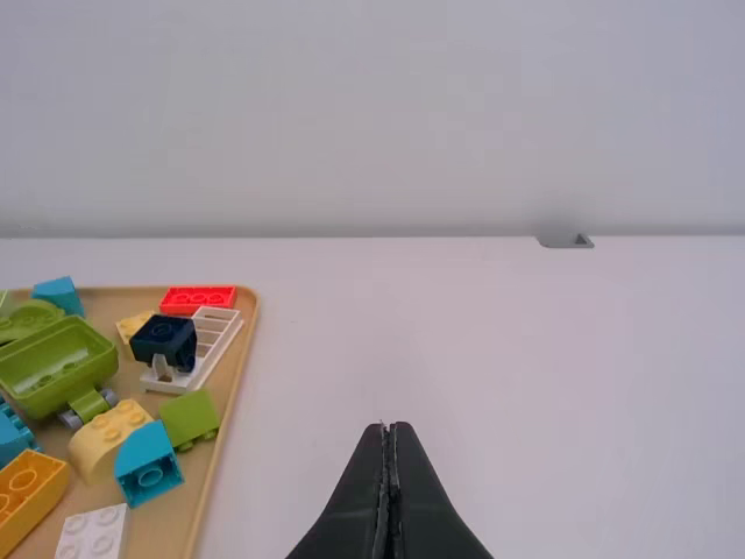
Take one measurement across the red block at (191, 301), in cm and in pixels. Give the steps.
Real size ~ 7.0 cm
Edges: (162, 301), (234, 301)
Size in the image = 234 - 162 = 72 px
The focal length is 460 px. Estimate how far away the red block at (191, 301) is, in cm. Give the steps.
Distance = focal length * real size / size in the image = 460 * 7.0 / 72 = 44.7 cm
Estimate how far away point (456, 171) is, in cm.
55.5
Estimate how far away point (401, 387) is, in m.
0.354
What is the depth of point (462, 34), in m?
0.474
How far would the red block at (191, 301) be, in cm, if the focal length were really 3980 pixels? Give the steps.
Distance = focal length * real size / size in the image = 3980 * 7.0 / 72 = 386.9 cm
